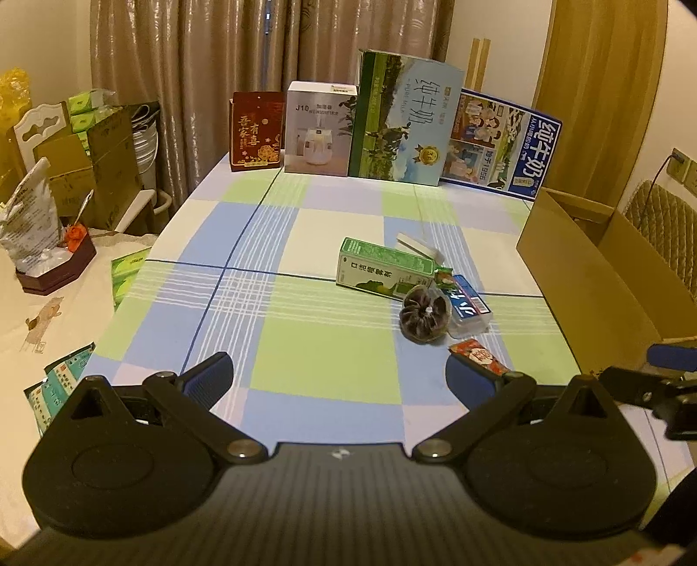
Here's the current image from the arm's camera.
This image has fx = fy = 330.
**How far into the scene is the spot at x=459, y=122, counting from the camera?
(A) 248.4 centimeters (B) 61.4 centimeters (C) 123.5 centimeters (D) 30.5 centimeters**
B

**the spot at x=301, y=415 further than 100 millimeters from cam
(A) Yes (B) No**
A

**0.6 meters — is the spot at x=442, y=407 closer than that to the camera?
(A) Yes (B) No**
A

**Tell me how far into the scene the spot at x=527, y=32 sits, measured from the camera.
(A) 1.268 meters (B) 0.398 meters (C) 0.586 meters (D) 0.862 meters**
C

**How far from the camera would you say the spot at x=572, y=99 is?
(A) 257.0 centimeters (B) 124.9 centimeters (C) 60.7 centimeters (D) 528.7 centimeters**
C

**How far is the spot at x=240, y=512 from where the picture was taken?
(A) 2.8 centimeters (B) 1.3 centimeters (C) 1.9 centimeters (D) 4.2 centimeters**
D

